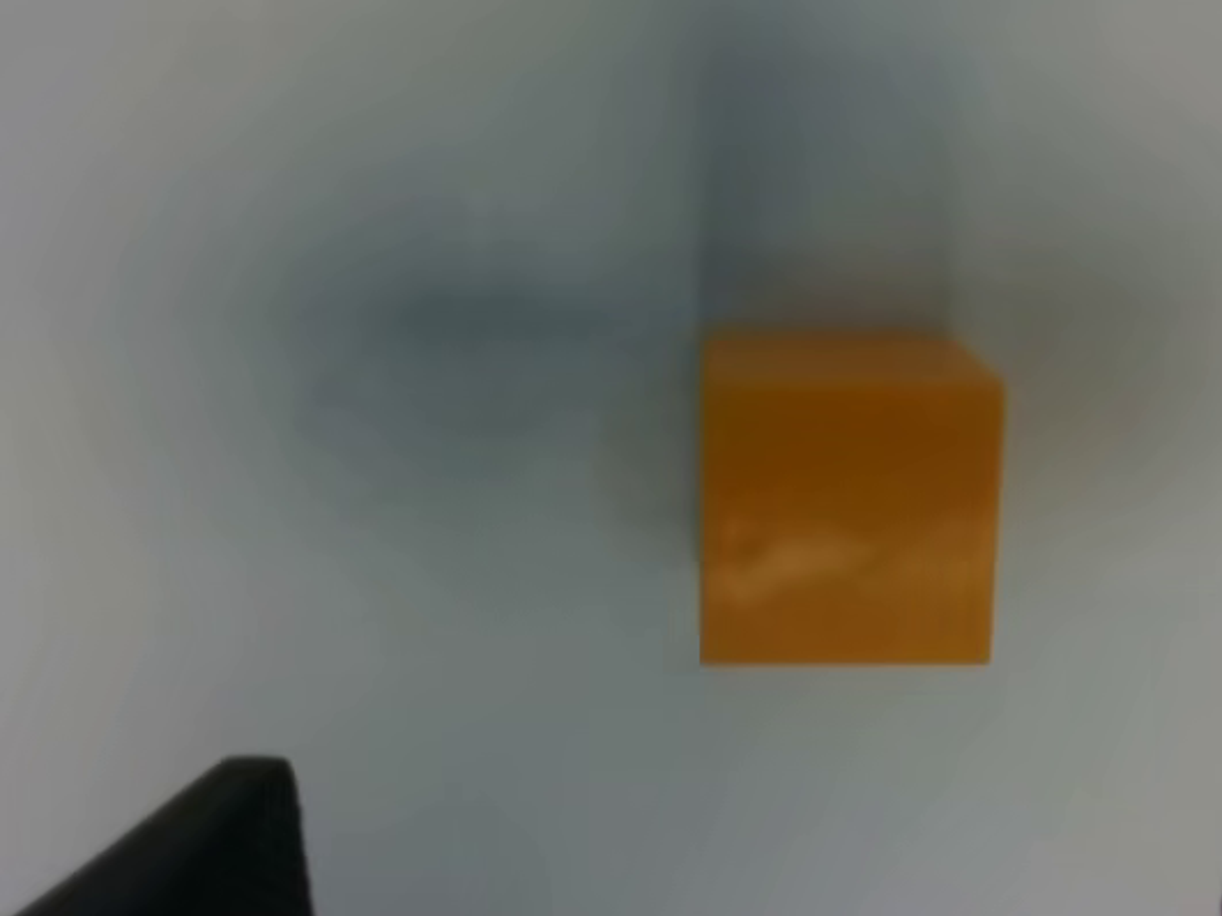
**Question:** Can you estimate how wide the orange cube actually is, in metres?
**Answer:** About 0.040 metres.

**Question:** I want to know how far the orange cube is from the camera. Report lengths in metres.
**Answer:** About 0.183 metres.

